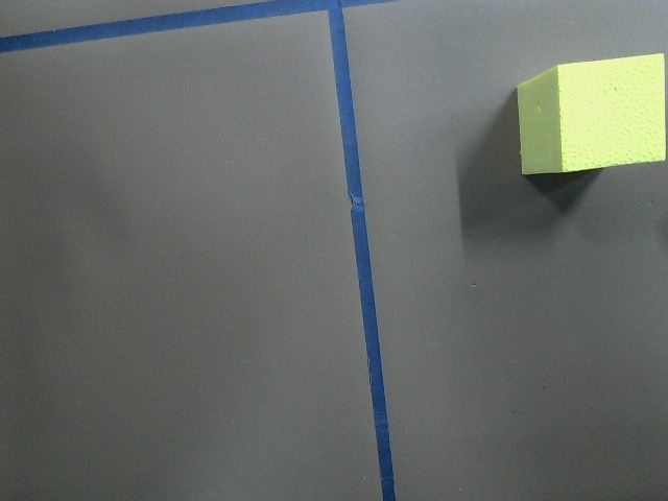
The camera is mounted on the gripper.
[request] Which of the yellow-green block located at (593, 116) and the spot at (640, 16) is at the greater distance from the camera?
[reply] the spot at (640, 16)
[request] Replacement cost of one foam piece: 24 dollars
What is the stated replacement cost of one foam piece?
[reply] The stated replacement cost is 24 dollars.
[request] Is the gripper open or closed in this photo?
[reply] No gripper is visible
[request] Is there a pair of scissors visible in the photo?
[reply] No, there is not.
[request] Estimate the distance between the camera and the spot at (301, 262).
[reply] 0.345 m
[request] What's the camera's distance to the spot at (425, 479)?
[reply] 0.370 m
[request] Range to the spot at (385, 177)?
[reply] 0.336 m
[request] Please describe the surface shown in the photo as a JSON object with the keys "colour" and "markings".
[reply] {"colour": "grey", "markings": "blue lines"}
